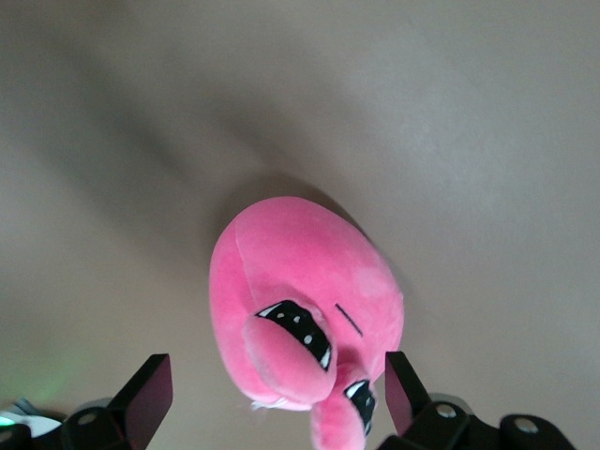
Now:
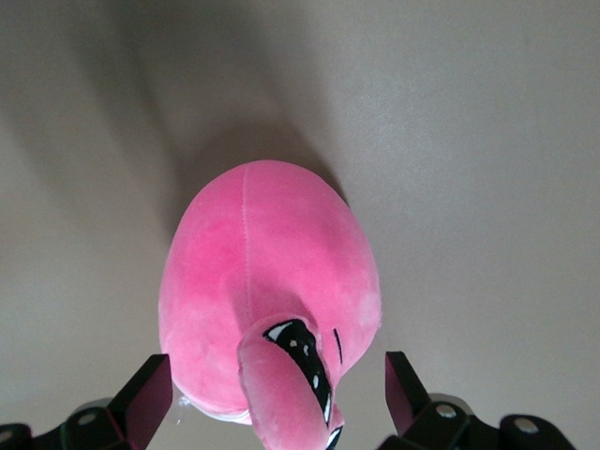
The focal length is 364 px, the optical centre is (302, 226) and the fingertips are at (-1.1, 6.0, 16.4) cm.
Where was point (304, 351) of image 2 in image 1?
[294, 320]
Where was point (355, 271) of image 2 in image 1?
[337, 253]
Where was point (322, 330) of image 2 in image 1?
[322, 307]
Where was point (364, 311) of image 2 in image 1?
[364, 284]
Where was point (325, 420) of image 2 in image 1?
[322, 366]
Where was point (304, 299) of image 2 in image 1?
[297, 287]
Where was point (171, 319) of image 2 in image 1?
[220, 339]
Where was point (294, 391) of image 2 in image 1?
[279, 343]
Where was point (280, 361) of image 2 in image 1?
[266, 326]
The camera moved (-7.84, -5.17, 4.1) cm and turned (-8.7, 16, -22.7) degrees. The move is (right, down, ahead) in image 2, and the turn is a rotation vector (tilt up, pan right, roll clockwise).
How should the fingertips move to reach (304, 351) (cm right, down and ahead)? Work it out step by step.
Match in image 1: (294, 320)
Lens distortion: small
Without the rotation = (294, 320) rotated by (8.7, -16, 22.7) degrees = (166, 237)
Parallax in x = 166 - 304 = -138 px
Pixels from centre = 166 - 302 = -136 px
Depth = (focal length * move right - pixels from centre * move ahead) / parallax = (364 * (-7.84) - (-136) * 4.1) / (-138) = (-2853.76 - (-557.6)) / (-138) = -2296.16 / (-138) = 16.6 cm
Right of the camera = (x - centre x) * depth / focal length = (304 - 302) * 16.6 / 364 = 0.1 cm
Down from the camera = (y - centre y) * depth / focal length = (351 - 226) * 16.6 / 364 = 5.7 cm
From the fingertips = (right, down, depth) - fingertips = (0.1, 5.7, 16.6) - (-1.1, 6.0, 16.4) = (1.2, -0.3, 0.2) cm
Between the fingers? yes
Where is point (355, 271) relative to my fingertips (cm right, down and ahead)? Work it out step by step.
Match in image 1: (337, 253)
Lens distortion: small
Without the rotation = (337, 253) rotated by (8.7, -16, 22.7) degrees = (235, 190)
Parallax in x = 235 - 355 = -120 px
Pixels from centre = 235 - 302 = -67 px
Depth = (focal length * move right - pixels from centre * move ahead) / parallax = (364 * (-7.84) - (-67) * 4.1) / (-120) = (-2853.76 - (-274.7)) / (-120) = -2579.06 / (-120) = 21.5 cm
Right of the camera = (x - centre x) * depth / focal length = (355 - 302) * 21.5 / 364 = 3.1 cm
Down from the camera = (y - centre y) * depth / focal length = (271 - 226) * 21.5 / 364 = 2.7 cm
From the fingertips = (right, down, depth) - fingertips = (3.1, 2.7, 21.5) - (-1.1, 6.0, 16.4) = (4.2, -3.3, 5.1) cm
Between the fingers? no
